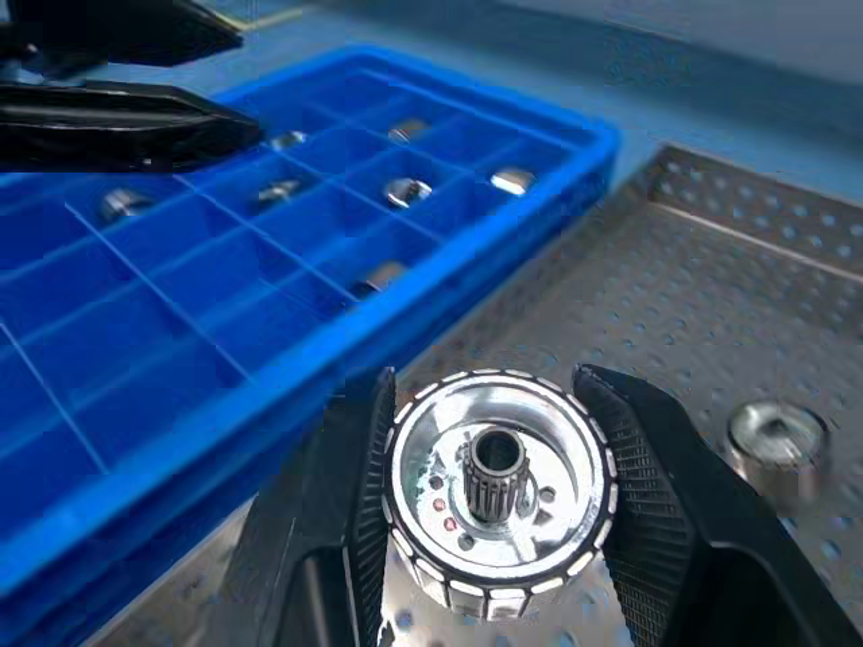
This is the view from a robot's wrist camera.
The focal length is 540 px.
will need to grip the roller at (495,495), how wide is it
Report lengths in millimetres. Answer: About 35 mm.
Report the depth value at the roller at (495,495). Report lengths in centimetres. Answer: About 7.8 cm.
